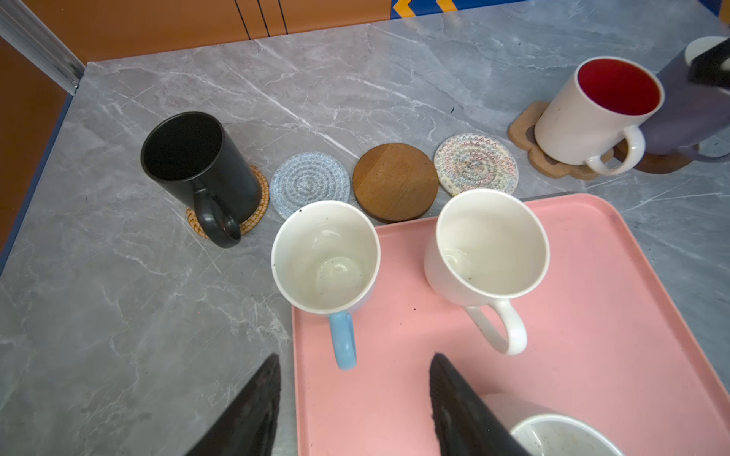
**please estimate depth for the black mug at pixel [194, 160]
Use inches. Number only.**
11.7

**What's the length of the vector from the light blue cup at pixel [318, 288] to the black mug at pixel [194, 160] in inches? Number only.**
7.9

**What's the actual width across the black mug at pixel [194, 160] in inches? Number only.**
2.8

**what's the real distance the tray at pixel [612, 363] to the grey woven coaster at pixel [310, 178]
Use inches. Number only.**
14.5

